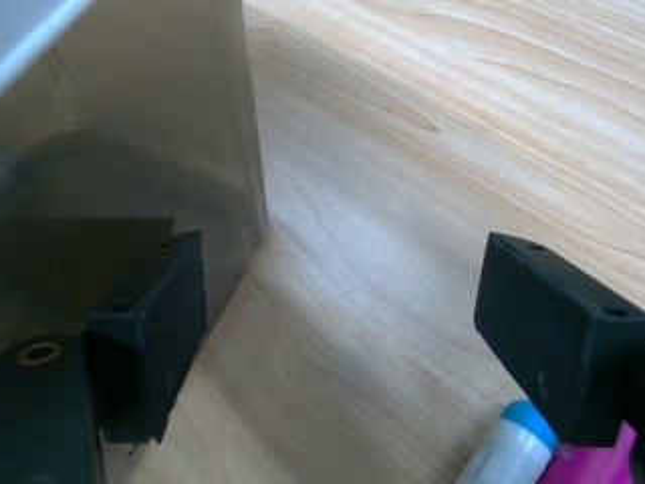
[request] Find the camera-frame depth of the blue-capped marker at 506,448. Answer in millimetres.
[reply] 116 millimetres
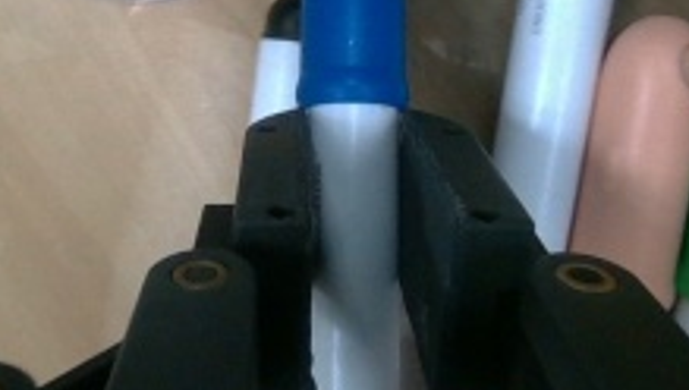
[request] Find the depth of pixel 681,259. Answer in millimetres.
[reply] 119 millimetres
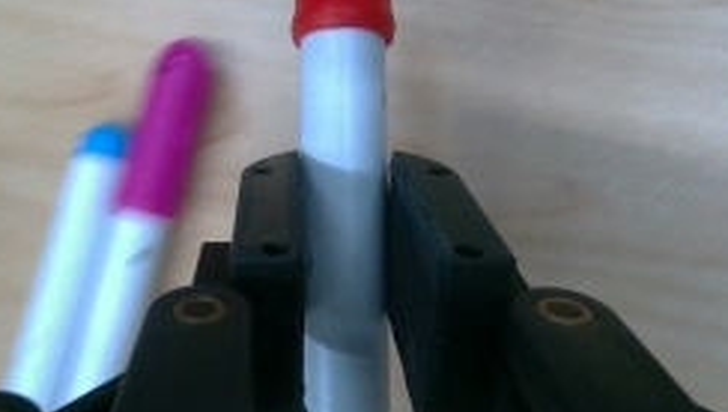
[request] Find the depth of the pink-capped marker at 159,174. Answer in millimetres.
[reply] 156 millimetres
